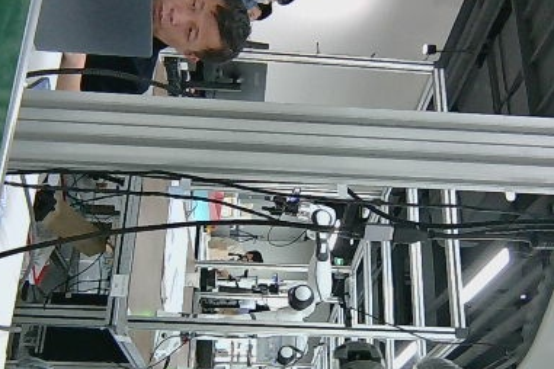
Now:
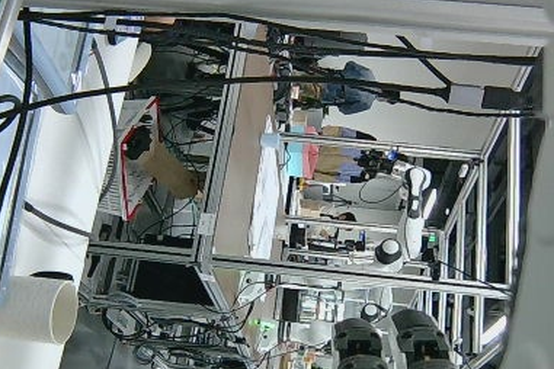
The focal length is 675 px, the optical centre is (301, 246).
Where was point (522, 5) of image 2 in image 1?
[422, 157]
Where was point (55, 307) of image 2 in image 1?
out of view
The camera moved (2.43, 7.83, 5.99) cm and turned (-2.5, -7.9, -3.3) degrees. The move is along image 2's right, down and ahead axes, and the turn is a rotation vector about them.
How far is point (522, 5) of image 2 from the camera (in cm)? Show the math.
Match in image 1: (422, 157)
Lens distortion: small
With the camera's turn undone = (422, 157) rotated by (2.5, 7.9, 3.3) degrees = (528, 133)
Disparity in y = 133 − 5 = 128 px
Pixels from centre = 133 − 246 = -113 px
Depth = (focal length × move down − pixels from centre × move ahead) / disparity = (675 × 7.83 − (-113) × 5.99) / 128 = (5285.25 − (-676.87)) / 128 = 5962.12 / 128 = 46.6 cm
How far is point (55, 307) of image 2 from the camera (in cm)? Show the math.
Match in image 1: out of view, so can't triangulate
Estimated depth ≈ 88.2 cm
